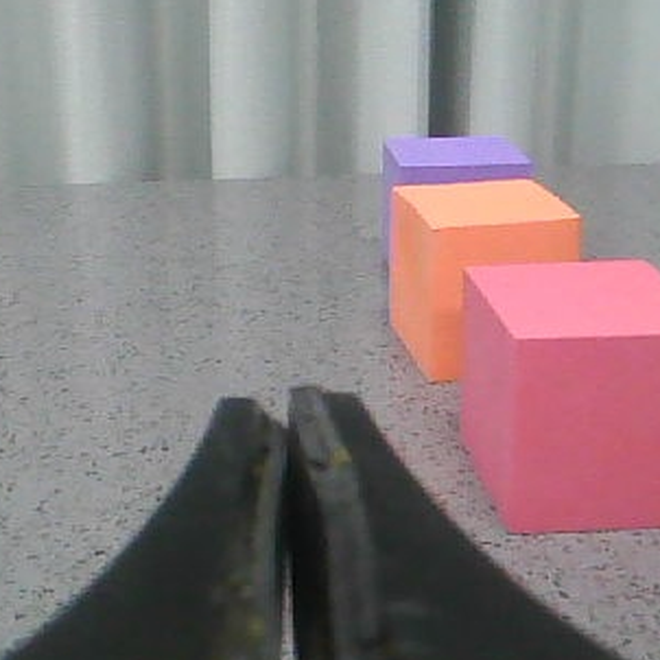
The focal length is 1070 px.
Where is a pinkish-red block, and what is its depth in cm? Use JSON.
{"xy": [595, 381], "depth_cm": 29.4}
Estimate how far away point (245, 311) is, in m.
0.48
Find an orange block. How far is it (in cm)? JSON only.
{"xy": [453, 228], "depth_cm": 38.9}
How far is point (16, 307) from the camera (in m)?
0.49
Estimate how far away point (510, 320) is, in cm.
30.3
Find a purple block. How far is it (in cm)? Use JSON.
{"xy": [416, 160], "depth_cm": 49.5}
